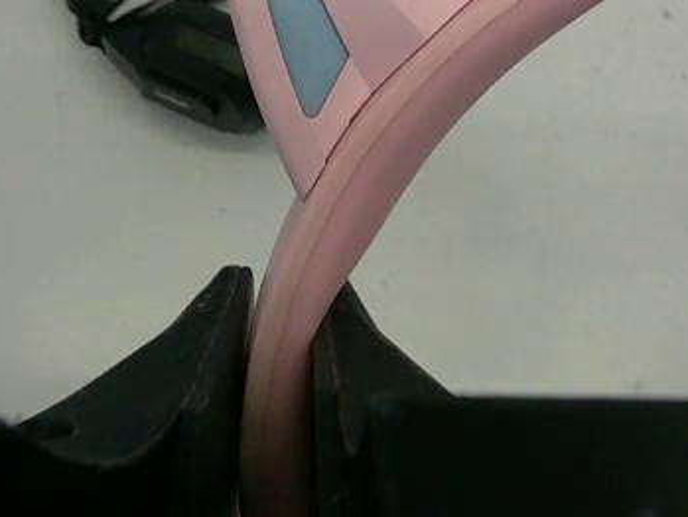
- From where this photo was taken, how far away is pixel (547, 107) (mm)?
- 484 mm.
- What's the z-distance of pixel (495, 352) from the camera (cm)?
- 43.8 cm.
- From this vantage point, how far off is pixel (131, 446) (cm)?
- 6.6 cm.
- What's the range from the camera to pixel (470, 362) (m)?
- 0.435 m.
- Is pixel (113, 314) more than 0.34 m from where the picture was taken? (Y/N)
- Y.
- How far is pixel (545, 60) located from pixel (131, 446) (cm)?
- 47.5 cm.
